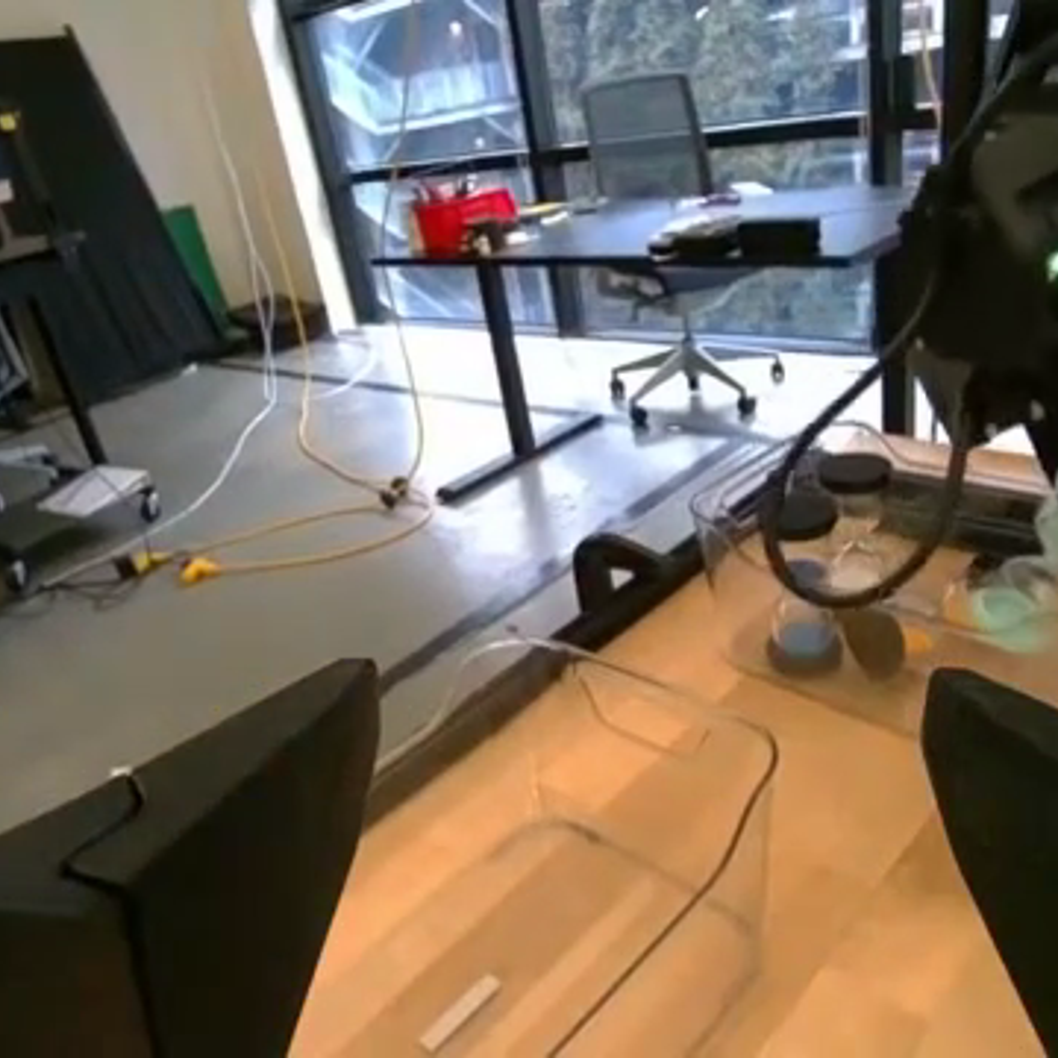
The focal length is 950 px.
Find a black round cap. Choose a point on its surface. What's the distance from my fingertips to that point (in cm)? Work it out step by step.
Where the fingertips would meet: at (646, 704), depth ≈ 11.0 cm
Black round cap: at (853, 474), depth ≈ 58.5 cm
Forward = object depth - fingertip depth = 58.5 - 11.0 = 47.5 cm
Right of the fingertips ≈ 17.1 cm
Down from the fingertips ≈ -5.8 cm
Total distance = sqrt(forward^2 + right^2 + down^2) = sqrt(47.5^2 + 17.1^2 + (-5.8)^2) = 50.8 cm
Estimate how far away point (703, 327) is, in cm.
404.2
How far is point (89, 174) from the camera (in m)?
4.70
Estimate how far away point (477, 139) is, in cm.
460.1
